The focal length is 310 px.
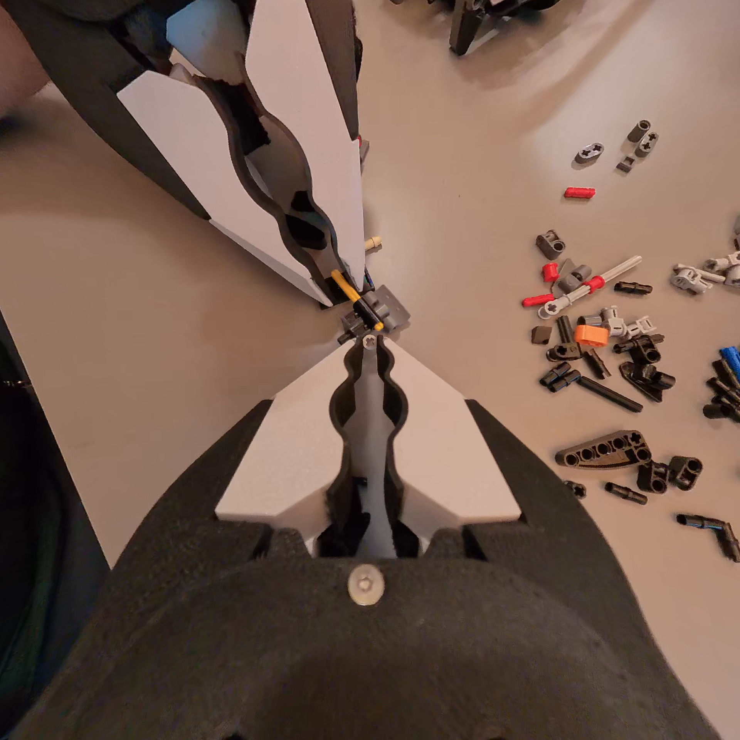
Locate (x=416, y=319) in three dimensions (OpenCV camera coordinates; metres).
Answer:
(0.026, -0.028, 0.171)

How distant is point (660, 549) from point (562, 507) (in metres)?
0.13

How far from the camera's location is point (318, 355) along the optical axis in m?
0.17

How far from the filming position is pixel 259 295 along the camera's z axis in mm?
177

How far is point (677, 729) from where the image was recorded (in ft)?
0.13

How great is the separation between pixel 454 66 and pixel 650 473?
265mm

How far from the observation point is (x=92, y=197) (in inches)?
7.61

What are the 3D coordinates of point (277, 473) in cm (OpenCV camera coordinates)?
(-2.1, 2.4, 7.2)

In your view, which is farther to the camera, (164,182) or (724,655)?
(724,655)

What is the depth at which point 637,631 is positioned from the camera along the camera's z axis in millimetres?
48

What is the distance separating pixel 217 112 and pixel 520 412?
17.7cm

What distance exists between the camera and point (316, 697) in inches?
1.53

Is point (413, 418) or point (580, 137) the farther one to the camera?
point (580, 137)

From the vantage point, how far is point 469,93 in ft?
0.65

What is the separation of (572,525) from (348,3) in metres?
0.15

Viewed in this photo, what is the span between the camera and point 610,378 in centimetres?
16.0

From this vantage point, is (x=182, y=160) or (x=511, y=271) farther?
(x=511, y=271)
